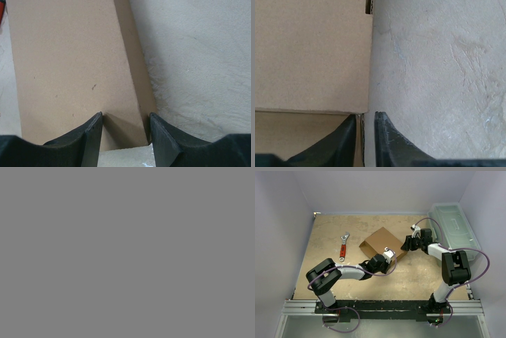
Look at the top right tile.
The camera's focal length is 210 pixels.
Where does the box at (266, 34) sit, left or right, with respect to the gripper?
Left
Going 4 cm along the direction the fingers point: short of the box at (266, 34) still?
No
